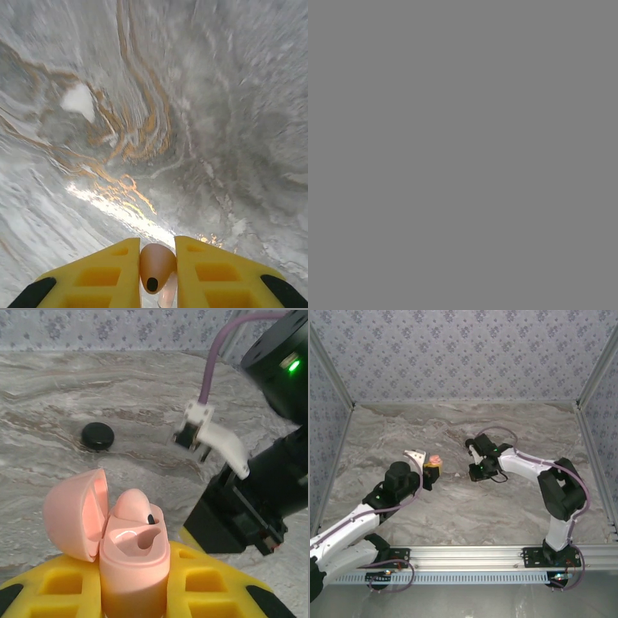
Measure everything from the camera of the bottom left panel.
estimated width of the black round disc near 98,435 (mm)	48
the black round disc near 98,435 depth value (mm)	371
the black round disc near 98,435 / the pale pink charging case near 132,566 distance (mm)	319
